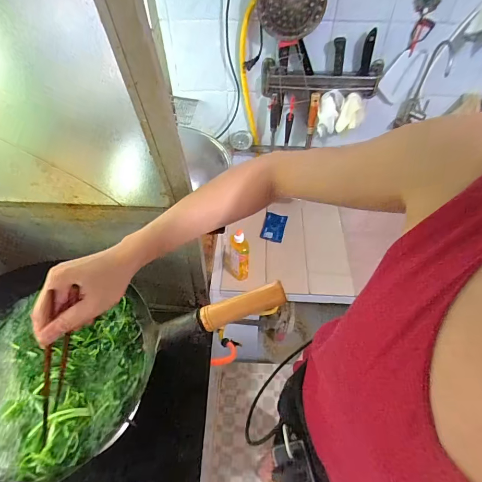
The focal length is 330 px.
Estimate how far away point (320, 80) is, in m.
0.951
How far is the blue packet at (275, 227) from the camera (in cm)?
121.7
